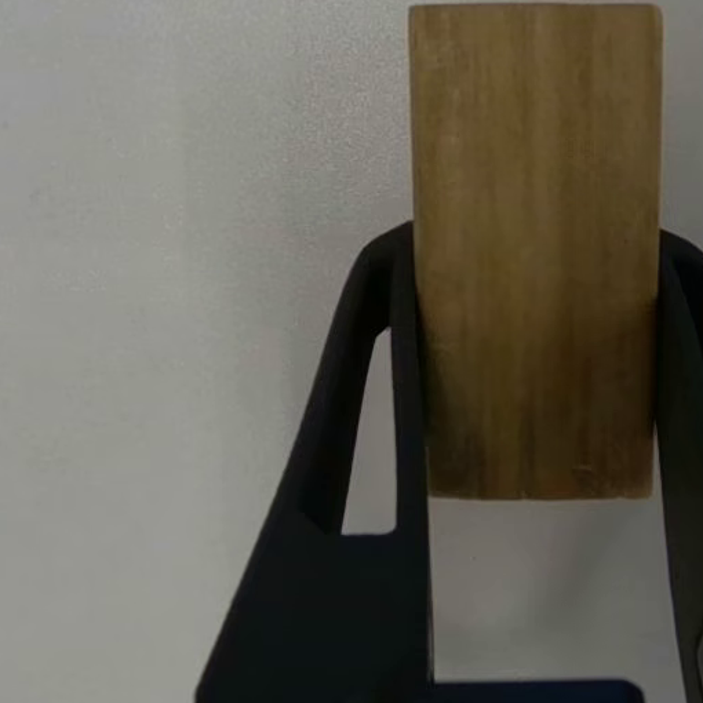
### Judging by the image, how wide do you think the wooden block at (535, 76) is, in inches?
1.1

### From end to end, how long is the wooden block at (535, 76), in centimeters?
5.7

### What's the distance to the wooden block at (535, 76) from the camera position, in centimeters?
9.8

